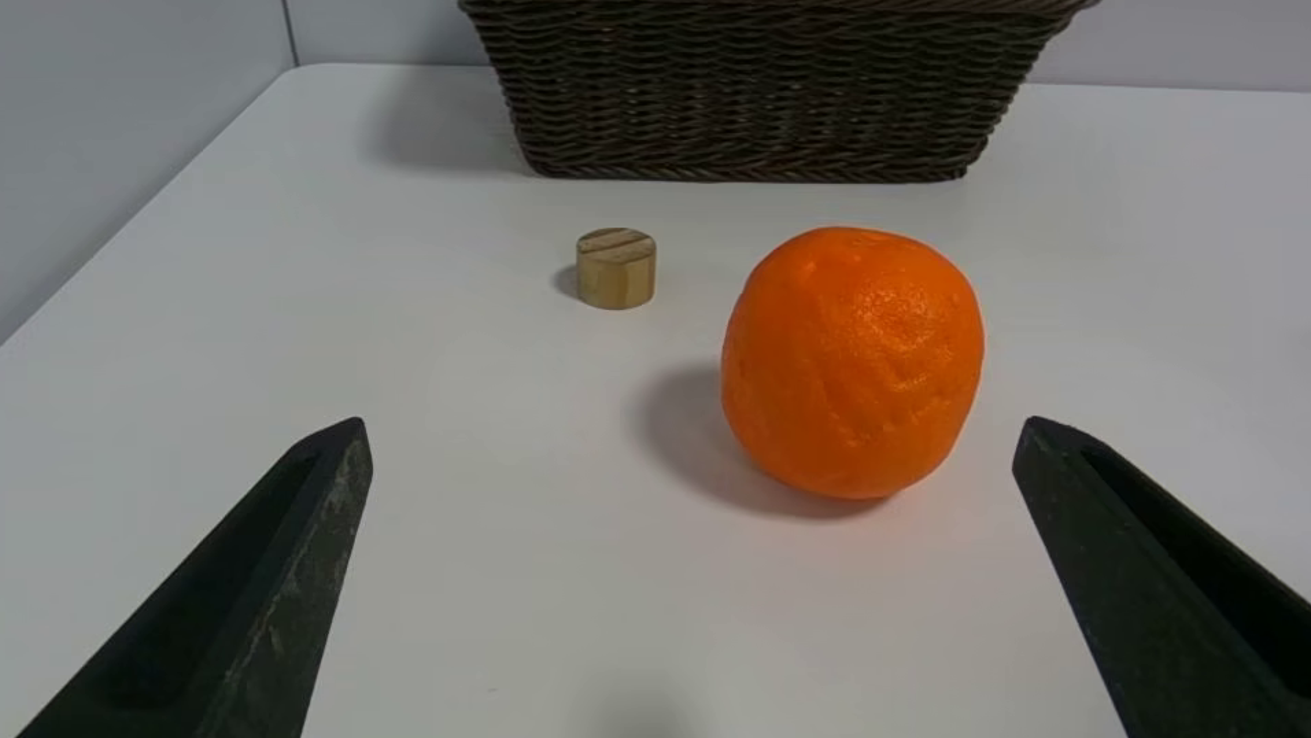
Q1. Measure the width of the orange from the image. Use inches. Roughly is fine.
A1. roughly 3 inches

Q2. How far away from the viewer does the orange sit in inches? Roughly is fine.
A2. roughly 9 inches

